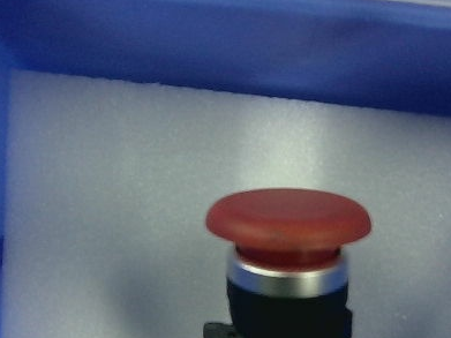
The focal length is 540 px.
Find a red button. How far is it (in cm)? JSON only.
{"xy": [280, 227], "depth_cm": 12.6}
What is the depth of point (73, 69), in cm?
16.1
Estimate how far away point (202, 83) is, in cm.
16.2
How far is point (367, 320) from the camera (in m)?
0.17
